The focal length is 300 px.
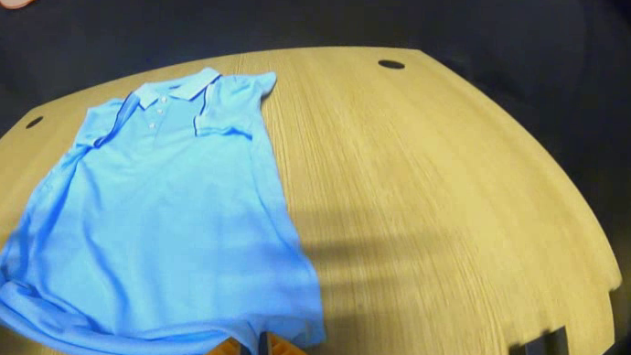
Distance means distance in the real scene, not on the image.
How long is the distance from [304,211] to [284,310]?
0.100m

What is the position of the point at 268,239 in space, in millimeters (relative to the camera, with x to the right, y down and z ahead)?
(-36, 54, 221)

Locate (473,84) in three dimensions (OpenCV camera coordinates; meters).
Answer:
(0.437, -0.289, 0.674)

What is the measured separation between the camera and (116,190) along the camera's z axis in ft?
0.843

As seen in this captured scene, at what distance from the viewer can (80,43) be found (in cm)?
46.0

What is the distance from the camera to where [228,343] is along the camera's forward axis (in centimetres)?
11.5

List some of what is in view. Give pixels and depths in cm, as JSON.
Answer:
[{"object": "wooden table", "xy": [440, 222], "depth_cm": 24.6}, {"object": "light blue polo shirt", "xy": [155, 222], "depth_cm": 22.7}]

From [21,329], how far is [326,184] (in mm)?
313

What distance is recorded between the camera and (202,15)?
50.8 centimetres

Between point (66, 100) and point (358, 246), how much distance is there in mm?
772

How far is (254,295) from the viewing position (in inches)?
7.19

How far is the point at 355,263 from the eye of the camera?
0.699 feet

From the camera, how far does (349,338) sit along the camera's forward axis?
16.7cm

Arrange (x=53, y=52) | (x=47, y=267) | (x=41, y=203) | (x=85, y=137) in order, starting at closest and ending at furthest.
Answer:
1. (x=47, y=267)
2. (x=41, y=203)
3. (x=85, y=137)
4. (x=53, y=52)

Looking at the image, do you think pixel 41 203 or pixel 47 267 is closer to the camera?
pixel 47 267

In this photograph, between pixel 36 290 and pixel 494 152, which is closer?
pixel 36 290

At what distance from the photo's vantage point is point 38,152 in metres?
0.337

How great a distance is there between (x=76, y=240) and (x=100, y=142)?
18.3 centimetres
